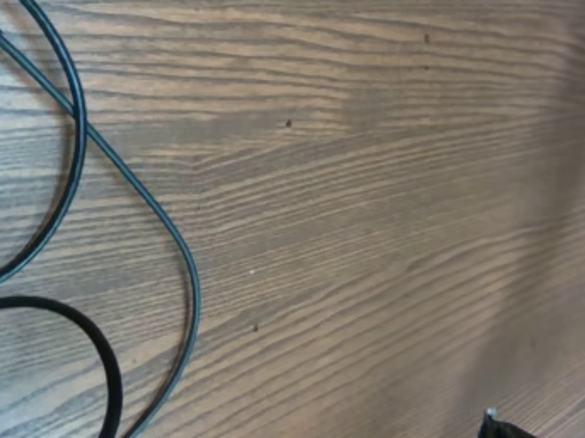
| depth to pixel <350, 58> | 35.2 cm |
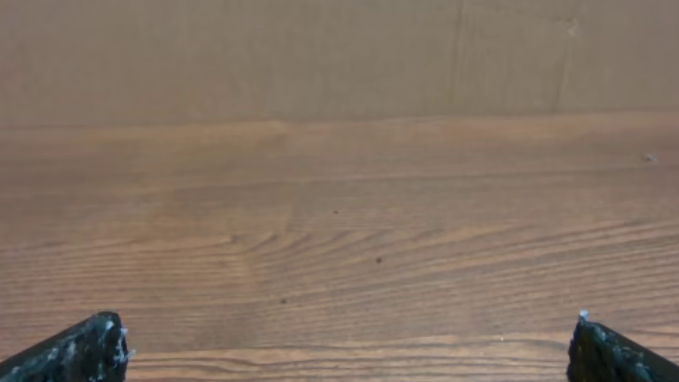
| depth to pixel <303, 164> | 51.3 cm |
